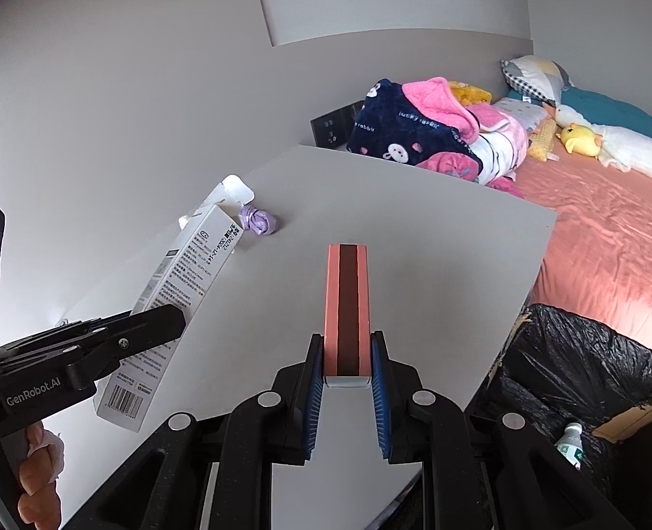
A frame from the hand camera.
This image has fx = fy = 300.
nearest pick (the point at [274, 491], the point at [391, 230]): point at [274, 491]
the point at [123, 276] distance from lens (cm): 38.2
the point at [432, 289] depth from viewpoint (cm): 24.3
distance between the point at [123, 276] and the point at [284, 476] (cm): 38.5
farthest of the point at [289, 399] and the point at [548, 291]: point at [548, 291]
